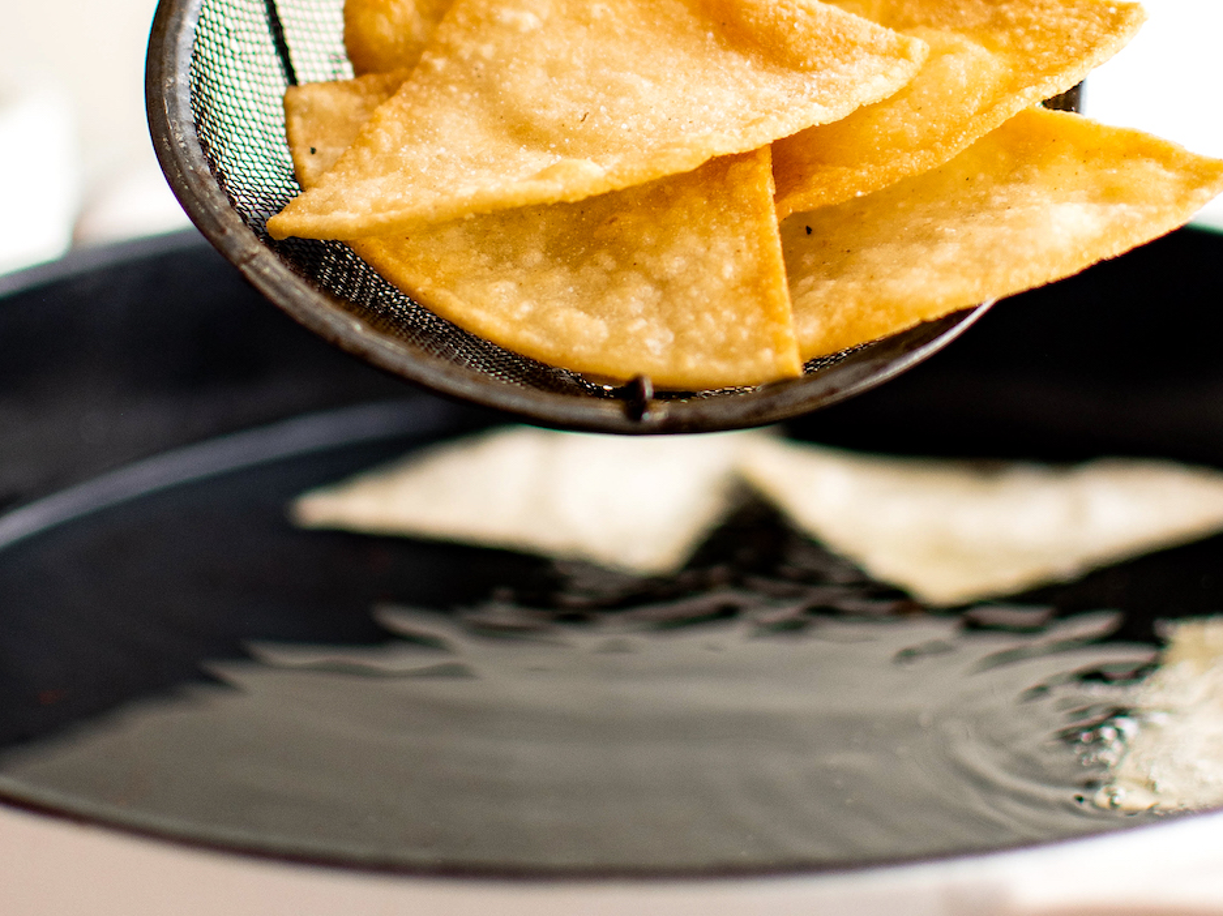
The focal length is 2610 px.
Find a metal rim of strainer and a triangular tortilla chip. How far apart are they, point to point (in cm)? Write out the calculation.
Metal rim of strainer: at (471, 379), depth ≈ 36.7 cm
Triangular tortilla chip: at (594, 88), depth ≈ 38.5 cm
Gap across the image ≈ 4.5 cm
Depth gap = 38.5 − 36.7 = 1.8 cm
Straight-line distance = √(gap across the image² + depth gap²) = √(4.5² + 1.8²) = 4.8 cm
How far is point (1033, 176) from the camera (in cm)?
39.1
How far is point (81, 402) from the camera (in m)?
0.516
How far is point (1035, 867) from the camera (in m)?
0.294
